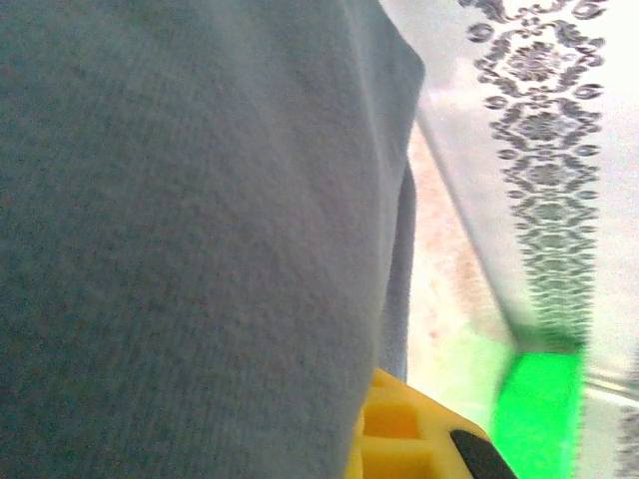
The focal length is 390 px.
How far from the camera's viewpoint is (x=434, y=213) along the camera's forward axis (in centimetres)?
32.4

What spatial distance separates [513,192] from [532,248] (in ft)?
0.38

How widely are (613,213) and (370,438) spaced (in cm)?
38.7

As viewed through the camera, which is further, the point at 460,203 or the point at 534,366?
the point at 534,366

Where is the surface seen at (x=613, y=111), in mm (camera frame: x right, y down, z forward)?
(198, -87, 256)

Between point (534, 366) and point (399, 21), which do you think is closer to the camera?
point (399, 21)

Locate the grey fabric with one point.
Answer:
(200,239)

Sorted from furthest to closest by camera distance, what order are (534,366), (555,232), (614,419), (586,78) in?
(614,419) → (534,366) → (555,232) → (586,78)

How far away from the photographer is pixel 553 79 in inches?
9.88

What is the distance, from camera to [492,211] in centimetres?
40.4

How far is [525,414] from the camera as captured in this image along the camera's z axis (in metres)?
0.57

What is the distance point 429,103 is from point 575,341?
0.59 m

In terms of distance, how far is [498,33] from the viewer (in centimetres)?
23.6

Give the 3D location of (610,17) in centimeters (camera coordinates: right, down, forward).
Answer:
(15.9, -12.0, 20.8)

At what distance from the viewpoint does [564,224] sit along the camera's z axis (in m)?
0.38

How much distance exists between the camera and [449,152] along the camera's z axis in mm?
336

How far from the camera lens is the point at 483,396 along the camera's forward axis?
53.3 cm

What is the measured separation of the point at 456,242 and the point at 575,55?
0.18 m
